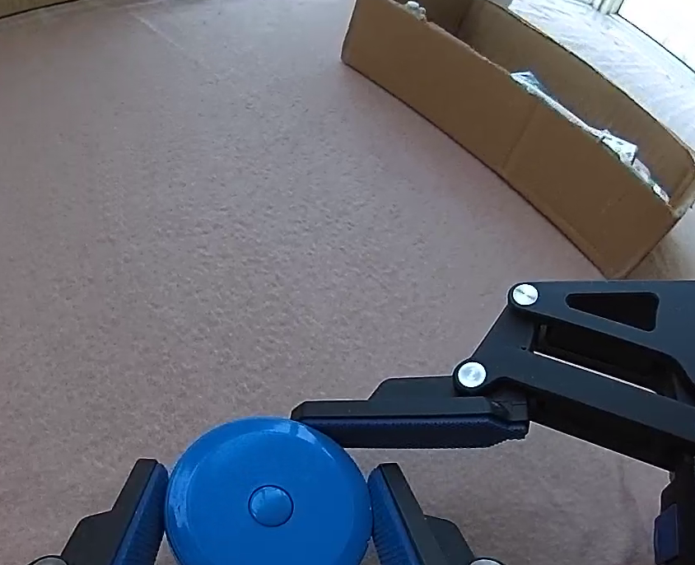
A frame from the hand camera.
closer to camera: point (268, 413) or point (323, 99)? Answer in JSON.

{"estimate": "point (268, 413)"}

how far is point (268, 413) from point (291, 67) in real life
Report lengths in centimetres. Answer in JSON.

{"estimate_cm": 26}

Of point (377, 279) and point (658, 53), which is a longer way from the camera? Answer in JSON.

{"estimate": "point (658, 53)"}

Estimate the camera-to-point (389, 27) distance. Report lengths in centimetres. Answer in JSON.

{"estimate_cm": 32}

